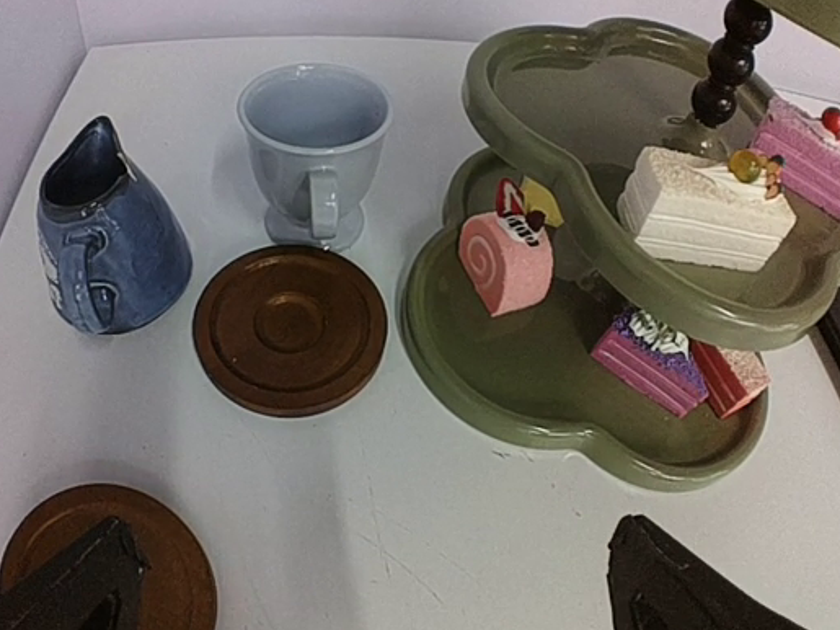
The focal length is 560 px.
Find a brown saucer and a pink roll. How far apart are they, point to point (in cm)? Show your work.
Brown saucer: at (291, 319), depth ≈ 31.2 cm
Pink roll: at (504, 255), depth ≈ 30.8 cm
Difference across the image ≈ 12.6 cm
Depth difference = 31.2 - 30.8 = 0.4 cm
Distance = √(difference across the image² + depth difference²) = √(12.6² + 0.4²) = 12.6 cm
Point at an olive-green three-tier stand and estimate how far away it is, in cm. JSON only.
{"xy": [566, 103], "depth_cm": 26.3}
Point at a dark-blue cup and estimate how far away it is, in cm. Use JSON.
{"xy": [113, 245], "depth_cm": 26.2}
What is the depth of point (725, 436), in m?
0.283
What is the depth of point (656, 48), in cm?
31.5
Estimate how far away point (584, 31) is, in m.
0.300
